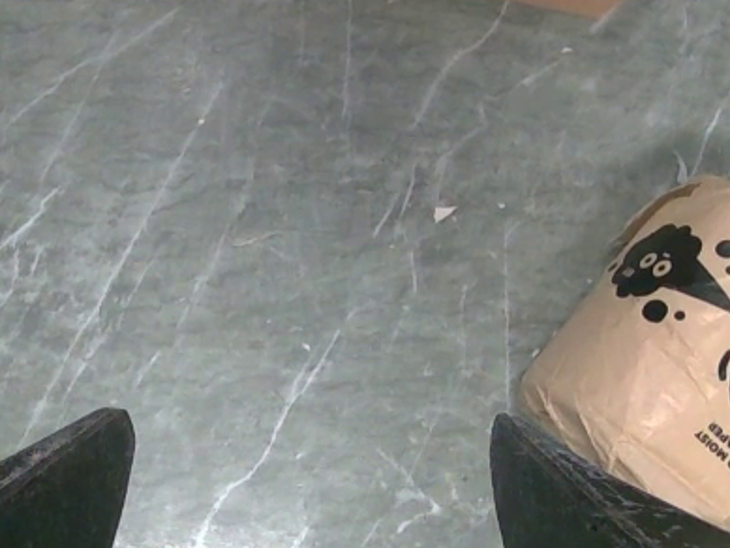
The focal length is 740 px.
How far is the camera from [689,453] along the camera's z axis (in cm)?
27.6

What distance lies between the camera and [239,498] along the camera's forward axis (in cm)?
35.1

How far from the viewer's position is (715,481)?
10.93 inches

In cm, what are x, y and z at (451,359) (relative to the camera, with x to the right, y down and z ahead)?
(4.3, 4.3, 36.8)

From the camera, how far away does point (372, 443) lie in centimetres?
36.1

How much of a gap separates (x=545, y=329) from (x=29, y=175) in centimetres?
26.2

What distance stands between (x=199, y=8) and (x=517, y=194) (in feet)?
0.583

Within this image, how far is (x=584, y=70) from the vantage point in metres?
0.382

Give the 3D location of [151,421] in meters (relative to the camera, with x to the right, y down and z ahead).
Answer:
(-0.103, 0.071, 0.347)

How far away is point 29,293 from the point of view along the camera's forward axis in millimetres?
341

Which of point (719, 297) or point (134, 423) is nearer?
point (719, 297)

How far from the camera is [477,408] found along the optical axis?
1.209 feet

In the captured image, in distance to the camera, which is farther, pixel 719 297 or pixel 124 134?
pixel 124 134

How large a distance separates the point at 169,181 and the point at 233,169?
31mm

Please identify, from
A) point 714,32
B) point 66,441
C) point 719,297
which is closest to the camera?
point 66,441

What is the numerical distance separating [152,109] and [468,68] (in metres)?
0.154

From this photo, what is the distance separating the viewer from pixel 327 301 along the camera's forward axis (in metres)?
0.360

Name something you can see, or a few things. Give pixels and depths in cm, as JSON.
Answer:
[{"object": "black-print roll", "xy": [715, 365], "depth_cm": 28.0}]
